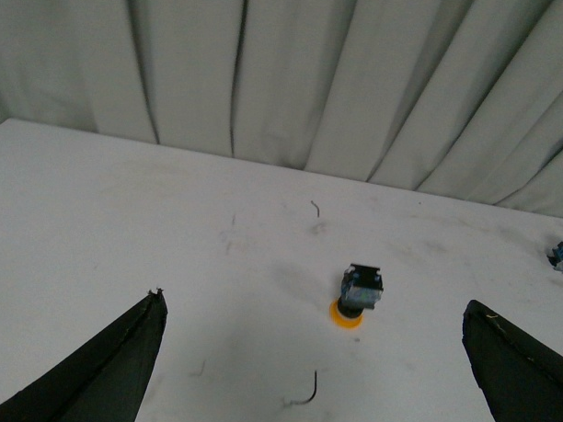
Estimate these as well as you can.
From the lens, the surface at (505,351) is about 8.2cm away.
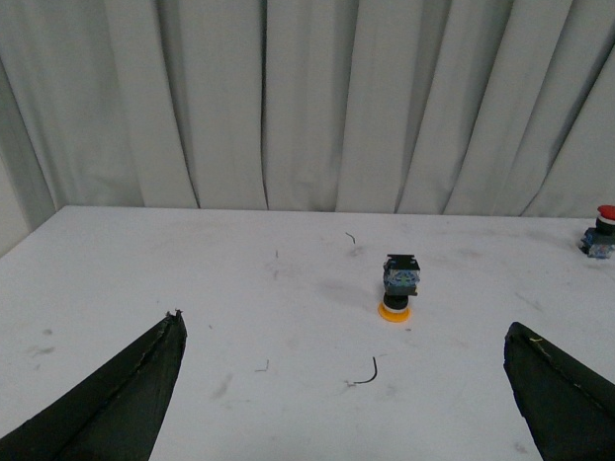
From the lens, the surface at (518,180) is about 65.4cm away.
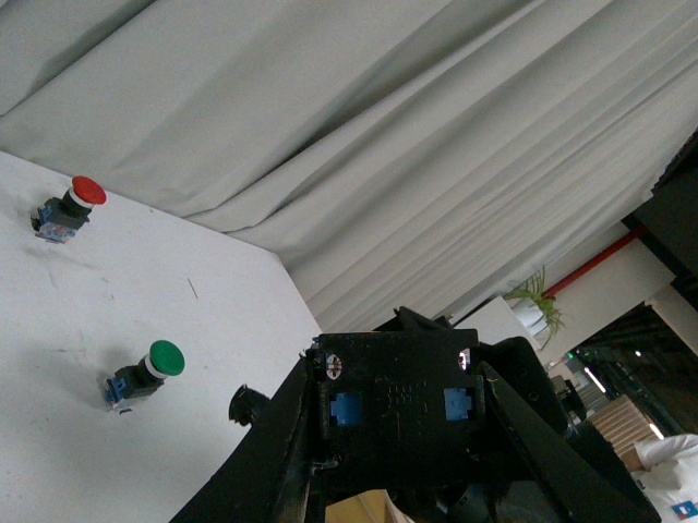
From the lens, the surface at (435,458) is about 8.2cm away.
